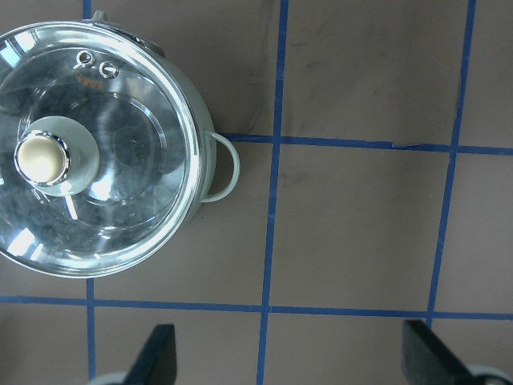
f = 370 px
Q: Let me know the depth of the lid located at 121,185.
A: The camera depth at the lid located at 121,185 is 0.382 m.
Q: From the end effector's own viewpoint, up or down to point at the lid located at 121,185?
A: In image space, the end effector points at the lid located at 121,185 after moving up.
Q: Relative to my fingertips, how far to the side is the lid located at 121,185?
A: The TCP must translate sideways to align with the lid located at 121,185, by 0.154 m to the left.
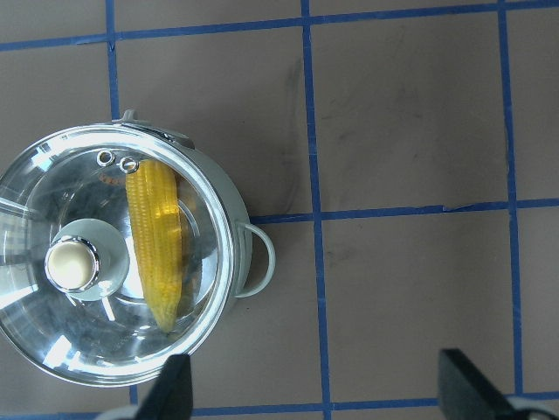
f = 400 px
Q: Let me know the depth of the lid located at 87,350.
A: The camera depth at the lid is 0.395 m.
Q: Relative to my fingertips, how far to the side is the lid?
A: The TCP must translate sideways to align with the lid, by 0.203 m to the left.
